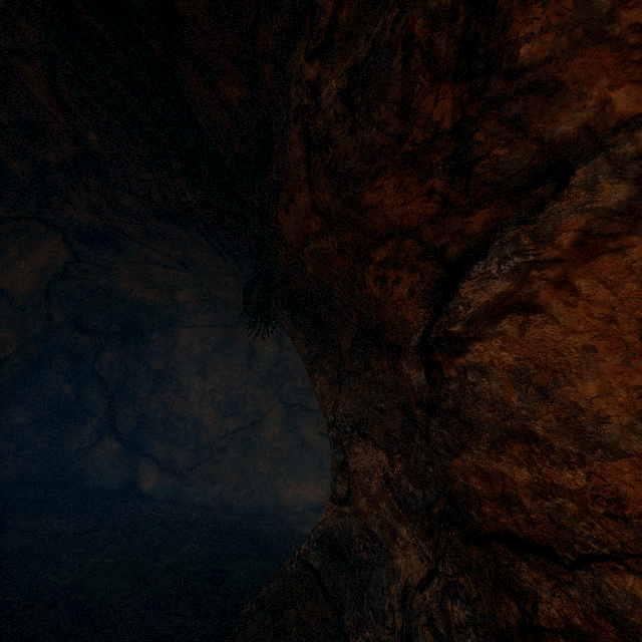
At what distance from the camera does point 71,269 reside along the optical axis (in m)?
5.55

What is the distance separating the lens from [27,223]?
4254 millimetres

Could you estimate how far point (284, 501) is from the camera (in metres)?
7.79

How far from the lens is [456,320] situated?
1362 mm

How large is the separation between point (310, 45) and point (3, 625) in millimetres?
5313

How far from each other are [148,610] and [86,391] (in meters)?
5.55

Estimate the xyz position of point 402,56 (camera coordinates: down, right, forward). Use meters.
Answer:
(-1.02, 0.32, 1.24)

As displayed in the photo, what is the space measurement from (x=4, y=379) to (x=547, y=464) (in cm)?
834

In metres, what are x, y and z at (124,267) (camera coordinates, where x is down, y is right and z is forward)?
(-0.97, -3.53, 5.77)

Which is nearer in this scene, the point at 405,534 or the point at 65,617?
the point at 405,534

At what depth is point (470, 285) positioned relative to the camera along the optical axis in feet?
4.54

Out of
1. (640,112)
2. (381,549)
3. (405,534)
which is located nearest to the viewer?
(640,112)

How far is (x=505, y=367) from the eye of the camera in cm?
112

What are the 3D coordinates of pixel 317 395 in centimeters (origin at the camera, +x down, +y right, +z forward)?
(88, -4, 380)

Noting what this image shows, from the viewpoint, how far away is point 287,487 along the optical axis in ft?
26.2

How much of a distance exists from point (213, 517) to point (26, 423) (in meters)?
4.58

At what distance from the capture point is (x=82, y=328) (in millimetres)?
6875

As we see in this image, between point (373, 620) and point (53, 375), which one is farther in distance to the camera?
point (53, 375)

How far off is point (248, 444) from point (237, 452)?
1.03 ft

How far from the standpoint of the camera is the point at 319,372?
12.3 ft

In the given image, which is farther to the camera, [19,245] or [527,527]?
[19,245]

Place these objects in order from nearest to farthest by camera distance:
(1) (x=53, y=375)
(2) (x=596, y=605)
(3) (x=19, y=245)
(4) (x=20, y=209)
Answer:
(2) (x=596, y=605) → (4) (x=20, y=209) → (3) (x=19, y=245) → (1) (x=53, y=375)

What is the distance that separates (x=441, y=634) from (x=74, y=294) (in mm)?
7010
